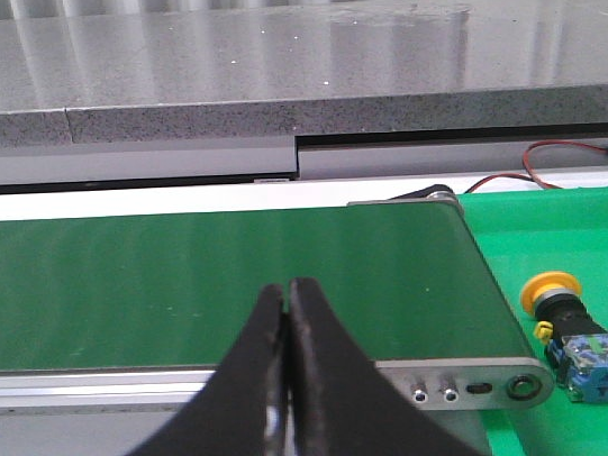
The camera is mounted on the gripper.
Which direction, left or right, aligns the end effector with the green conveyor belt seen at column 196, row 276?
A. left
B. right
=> A.
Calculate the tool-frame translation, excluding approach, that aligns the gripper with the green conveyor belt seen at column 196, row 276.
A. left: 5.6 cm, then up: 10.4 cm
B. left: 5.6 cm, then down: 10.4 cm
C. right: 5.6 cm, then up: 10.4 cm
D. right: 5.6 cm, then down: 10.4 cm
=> B.
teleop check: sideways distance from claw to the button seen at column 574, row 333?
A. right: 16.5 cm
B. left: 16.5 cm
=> A.
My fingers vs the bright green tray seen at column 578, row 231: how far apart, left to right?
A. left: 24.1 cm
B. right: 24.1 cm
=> B.
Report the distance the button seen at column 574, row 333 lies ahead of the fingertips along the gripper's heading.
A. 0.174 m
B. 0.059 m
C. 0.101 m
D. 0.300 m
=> A.
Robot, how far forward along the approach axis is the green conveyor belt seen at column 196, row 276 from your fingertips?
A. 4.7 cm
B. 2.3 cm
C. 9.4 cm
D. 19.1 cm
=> D.
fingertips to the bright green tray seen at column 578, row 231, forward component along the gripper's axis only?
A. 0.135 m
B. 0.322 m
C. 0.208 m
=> B.
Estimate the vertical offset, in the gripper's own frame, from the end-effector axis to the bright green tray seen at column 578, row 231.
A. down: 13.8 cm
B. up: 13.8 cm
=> A.
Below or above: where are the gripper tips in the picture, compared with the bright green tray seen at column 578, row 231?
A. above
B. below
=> B.
